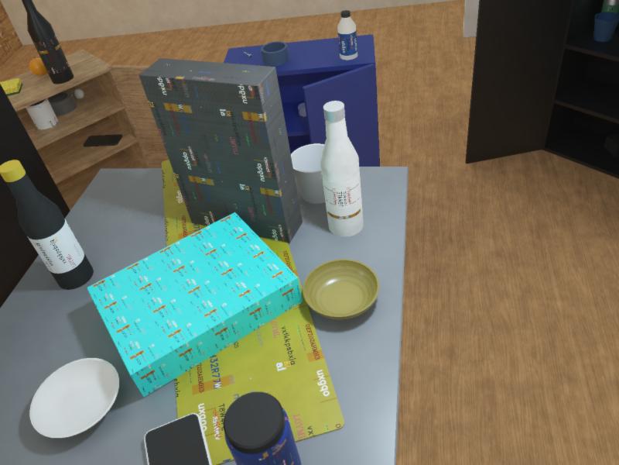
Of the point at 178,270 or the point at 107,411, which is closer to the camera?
the point at 107,411

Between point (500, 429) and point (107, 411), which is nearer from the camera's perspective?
point (107, 411)

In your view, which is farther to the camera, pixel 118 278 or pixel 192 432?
pixel 118 278

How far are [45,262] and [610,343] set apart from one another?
167.9 centimetres

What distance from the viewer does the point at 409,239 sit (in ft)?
7.256

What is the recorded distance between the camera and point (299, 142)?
2.284 m

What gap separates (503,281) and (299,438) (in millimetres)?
1518

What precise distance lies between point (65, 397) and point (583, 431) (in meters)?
1.426

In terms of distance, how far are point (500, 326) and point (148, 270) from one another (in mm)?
1382

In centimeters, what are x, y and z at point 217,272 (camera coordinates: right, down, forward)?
(-13.8, 6.0, 81.1)

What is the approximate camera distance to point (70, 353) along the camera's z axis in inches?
31.62

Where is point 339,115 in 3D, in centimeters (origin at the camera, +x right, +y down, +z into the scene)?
(4.3, -16.7, 77.8)

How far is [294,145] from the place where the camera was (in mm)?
2293

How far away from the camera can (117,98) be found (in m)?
2.053

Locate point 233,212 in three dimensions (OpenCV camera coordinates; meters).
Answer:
(-0.130, -0.034, 0.922)

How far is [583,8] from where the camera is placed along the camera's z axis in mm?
2153

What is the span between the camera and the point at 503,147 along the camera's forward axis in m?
2.498

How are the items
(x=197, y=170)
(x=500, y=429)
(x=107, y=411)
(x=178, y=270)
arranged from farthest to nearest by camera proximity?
(x=500, y=429) > (x=197, y=170) > (x=178, y=270) > (x=107, y=411)

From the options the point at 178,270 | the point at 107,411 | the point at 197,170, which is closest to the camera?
the point at 107,411

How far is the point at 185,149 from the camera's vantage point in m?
0.863

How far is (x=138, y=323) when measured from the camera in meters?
0.756

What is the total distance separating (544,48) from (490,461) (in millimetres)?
1605

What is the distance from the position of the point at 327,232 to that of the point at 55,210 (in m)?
0.433
